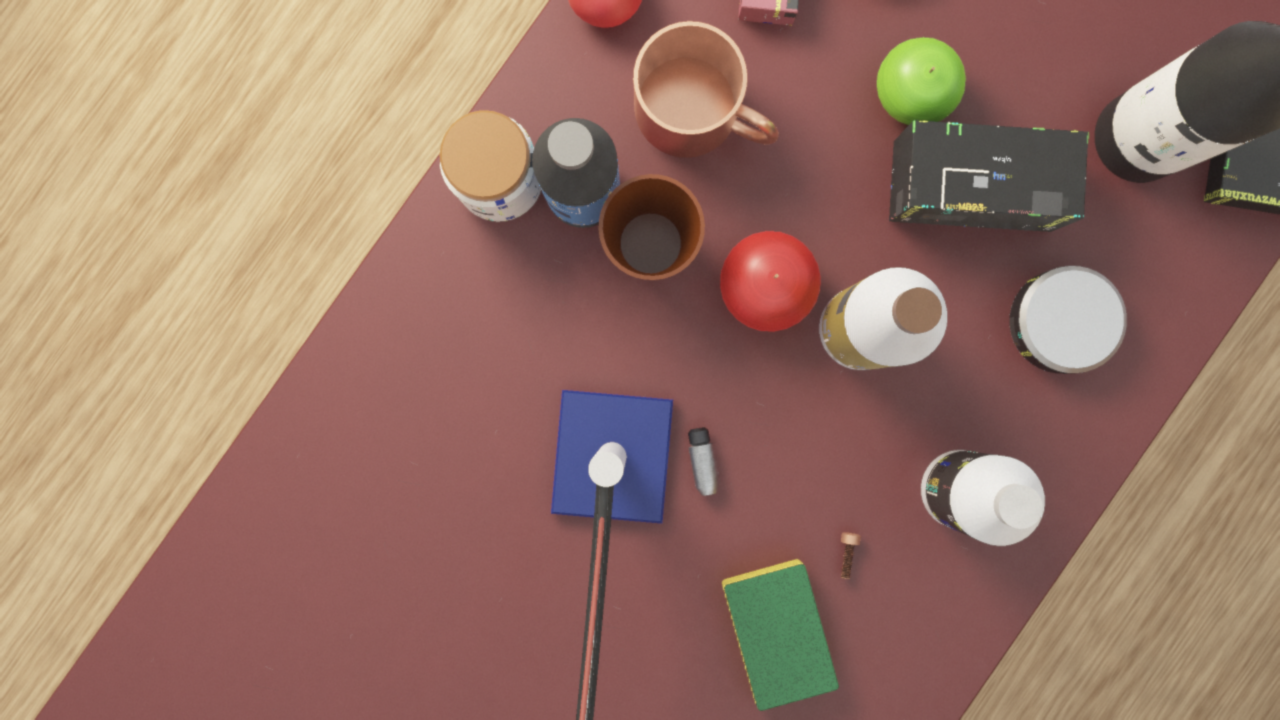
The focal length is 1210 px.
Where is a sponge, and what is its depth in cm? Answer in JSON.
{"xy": [780, 634], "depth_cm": 94.9}
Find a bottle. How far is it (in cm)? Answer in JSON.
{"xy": [884, 321], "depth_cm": 81.2}
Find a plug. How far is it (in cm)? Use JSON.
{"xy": [703, 461], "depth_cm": 96.5}
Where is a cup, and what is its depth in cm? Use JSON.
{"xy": [651, 227], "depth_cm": 98.7}
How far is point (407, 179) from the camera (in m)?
1.616
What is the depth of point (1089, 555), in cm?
160.0
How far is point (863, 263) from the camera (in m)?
0.990
